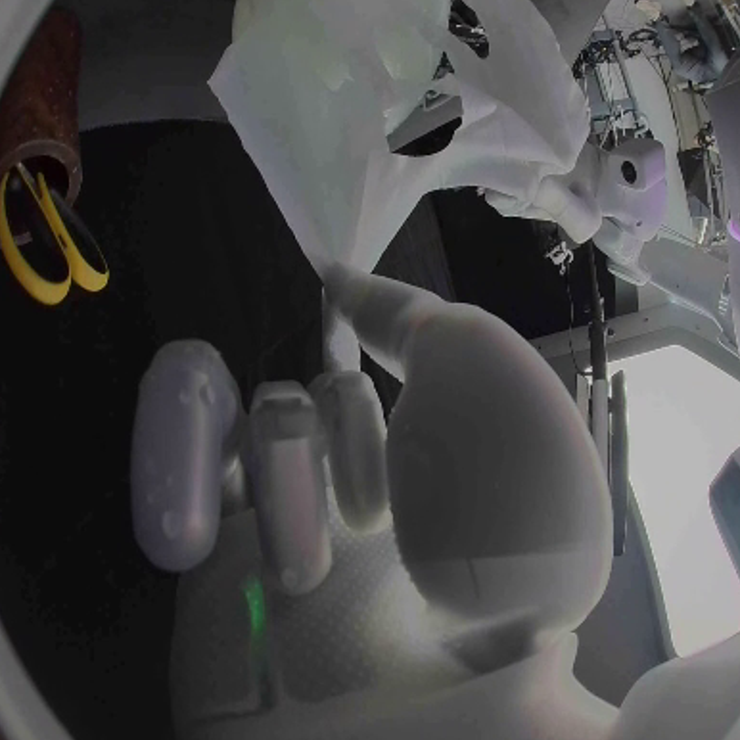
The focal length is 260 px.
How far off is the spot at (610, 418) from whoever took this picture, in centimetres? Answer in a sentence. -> The depth is 45 cm.
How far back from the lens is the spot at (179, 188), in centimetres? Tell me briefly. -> 44 cm, roughly.
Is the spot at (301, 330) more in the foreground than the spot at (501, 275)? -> Yes.
